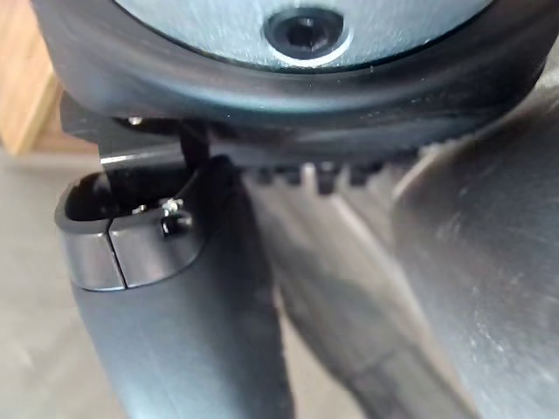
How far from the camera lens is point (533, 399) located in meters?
0.08

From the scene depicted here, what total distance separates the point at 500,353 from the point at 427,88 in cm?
9.3

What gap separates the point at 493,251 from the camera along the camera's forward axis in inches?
3.45

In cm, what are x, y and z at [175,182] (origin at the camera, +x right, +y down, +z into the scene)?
(-2.5, -0.7, 6.0)

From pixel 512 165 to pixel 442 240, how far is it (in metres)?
0.04

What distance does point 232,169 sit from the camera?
0.229 feet

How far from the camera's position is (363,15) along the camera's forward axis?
43 millimetres

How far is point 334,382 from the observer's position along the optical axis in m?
0.47

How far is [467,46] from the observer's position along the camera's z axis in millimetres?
47

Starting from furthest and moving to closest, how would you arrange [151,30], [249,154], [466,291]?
[466,291]
[249,154]
[151,30]

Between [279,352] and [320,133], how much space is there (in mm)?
64

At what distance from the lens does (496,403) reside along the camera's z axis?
0.09m

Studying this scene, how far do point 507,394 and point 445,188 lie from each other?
7.5 cm

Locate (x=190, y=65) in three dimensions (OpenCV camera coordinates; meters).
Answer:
(-0.017, -0.026, 0.046)

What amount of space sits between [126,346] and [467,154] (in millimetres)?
126

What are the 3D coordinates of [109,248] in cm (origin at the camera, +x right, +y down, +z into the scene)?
(-3.5, 0.7, 5.2)

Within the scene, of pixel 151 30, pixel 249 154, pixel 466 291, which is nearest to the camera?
pixel 151 30

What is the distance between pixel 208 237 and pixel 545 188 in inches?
3.74

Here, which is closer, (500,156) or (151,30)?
(151,30)

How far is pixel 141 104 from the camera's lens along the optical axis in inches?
2.07

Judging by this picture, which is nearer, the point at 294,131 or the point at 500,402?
the point at 294,131

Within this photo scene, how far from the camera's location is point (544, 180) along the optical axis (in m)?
0.08
